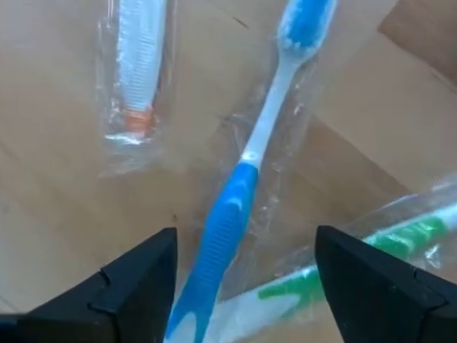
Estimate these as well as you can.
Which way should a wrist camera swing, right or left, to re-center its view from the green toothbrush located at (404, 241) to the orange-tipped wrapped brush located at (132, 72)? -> left
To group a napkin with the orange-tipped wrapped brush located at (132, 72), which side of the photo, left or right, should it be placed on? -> left
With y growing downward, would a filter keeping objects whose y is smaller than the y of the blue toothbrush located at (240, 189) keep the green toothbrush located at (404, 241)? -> no
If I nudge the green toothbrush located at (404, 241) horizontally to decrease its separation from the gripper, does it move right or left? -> left
